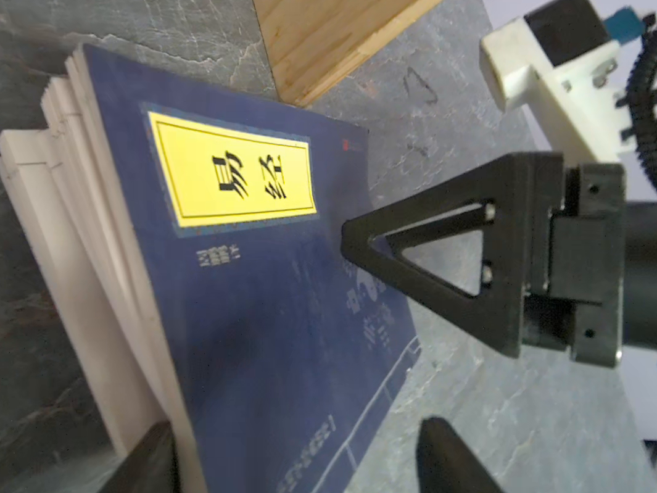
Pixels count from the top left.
**Question:** For this photo, is the surface at x=194, y=150 or the surface at x=168, y=343 closer to the camera? Return JSON.
**Answer:** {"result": "surface at x=168, y=343"}

**Question:** Tell me how far into the scene the surface at x=176, y=489 sits, measured from the camera. I need it in inches. Return JSON.
**Answer:** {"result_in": 3.6}

**Question:** As seen in the photo, which lies farther from the camera: the surface at x=170, y=461 or the surface at x=427, y=120? Return JSON.
**Answer:** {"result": "surface at x=427, y=120"}

